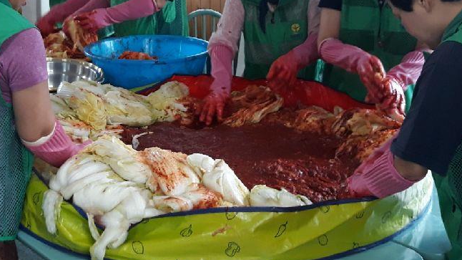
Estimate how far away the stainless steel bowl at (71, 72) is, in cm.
268.8
